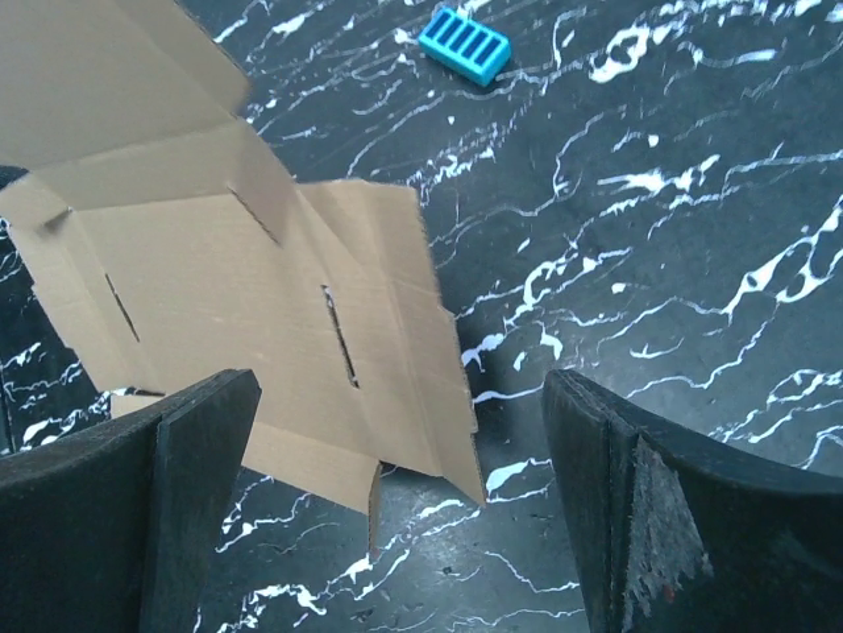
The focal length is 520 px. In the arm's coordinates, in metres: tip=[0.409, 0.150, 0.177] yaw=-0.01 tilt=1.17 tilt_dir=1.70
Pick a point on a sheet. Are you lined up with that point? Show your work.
Sheet: at (237, 278)
Going straight down, the gripper lands at: (438, 400)
Gap right in the image ≈ -0.093 m
Gap up in the image ≈ 0.057 m
Image right, in the arm's axes = (cos(yaw), sin(yaw)) = (cos(-0.01), sin(-0.01)) = (1.000, -0.010)
Image up, in the arm's axes = (-sin(yaw), cos(yaw)) = (0.010, 1.000)
Move = gap right · image right + gap up · image up = -0.093 · (1.000, -0.010) + 0.057 · (0.010, 1.000) = (-0.092, 0.058) m
Goal = tip + move = (0.409, 0.150) + (-0.092, 0.058) = (0.317, 0.208) m
Length of the move = √((-0.092)² + 0.058²) = 0.109 m
Lined up (within 0.02 m)? 0.109 ≥ 0.02, so no
